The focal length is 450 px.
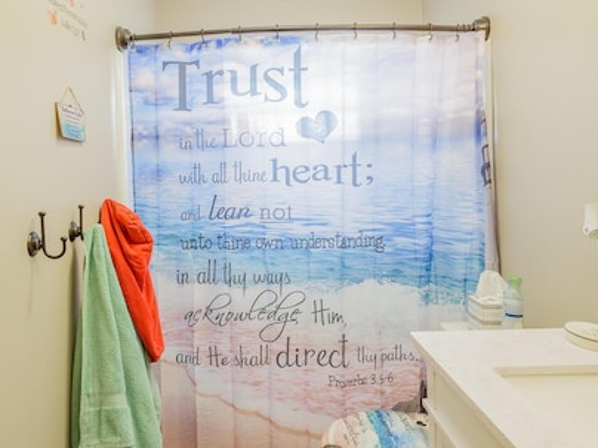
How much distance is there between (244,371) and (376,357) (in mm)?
504

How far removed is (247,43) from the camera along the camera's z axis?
166 centimetres

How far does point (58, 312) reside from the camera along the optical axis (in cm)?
115

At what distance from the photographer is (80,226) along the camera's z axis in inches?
50.0

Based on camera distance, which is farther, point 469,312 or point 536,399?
point 469,312

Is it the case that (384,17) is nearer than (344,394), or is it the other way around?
(344,394)

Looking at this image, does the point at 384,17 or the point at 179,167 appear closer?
the point at 179,167

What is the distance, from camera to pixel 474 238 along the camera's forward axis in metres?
1.77

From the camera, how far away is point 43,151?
1.08 m

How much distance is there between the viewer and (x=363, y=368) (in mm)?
1747

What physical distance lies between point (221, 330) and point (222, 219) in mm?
423

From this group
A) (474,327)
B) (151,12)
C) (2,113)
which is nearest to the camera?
(2,113)

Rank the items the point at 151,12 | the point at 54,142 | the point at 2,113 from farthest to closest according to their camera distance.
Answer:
the point at 151,12, the point at 54,142, the point at 2,113

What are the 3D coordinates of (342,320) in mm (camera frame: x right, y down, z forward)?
(156, 366, 1728)

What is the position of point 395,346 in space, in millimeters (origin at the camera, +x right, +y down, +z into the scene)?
(358, 469, 1757)

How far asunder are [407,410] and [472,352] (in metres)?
0.85

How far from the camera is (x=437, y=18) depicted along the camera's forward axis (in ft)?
7.41

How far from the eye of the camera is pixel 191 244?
1666mm

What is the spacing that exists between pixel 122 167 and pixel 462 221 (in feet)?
4.19

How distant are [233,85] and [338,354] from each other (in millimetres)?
1080

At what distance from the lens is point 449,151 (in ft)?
5.75

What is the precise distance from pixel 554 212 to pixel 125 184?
1433mm

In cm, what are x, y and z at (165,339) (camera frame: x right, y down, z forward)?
(-52, 45, 168)
